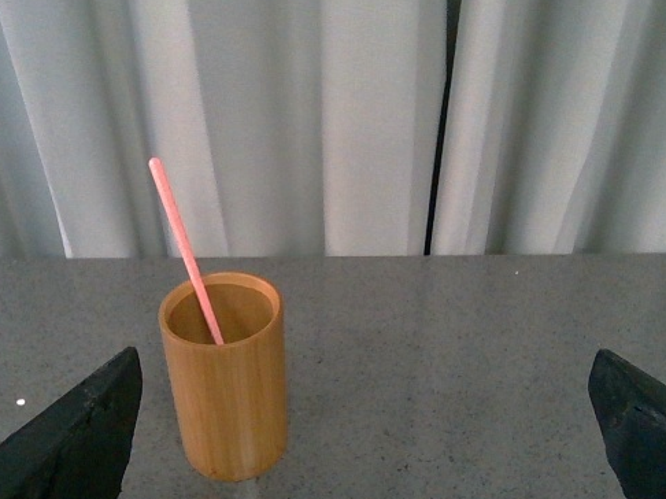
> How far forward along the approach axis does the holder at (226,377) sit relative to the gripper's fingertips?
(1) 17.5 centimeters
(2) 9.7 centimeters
1
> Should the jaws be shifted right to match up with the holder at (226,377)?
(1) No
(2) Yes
1
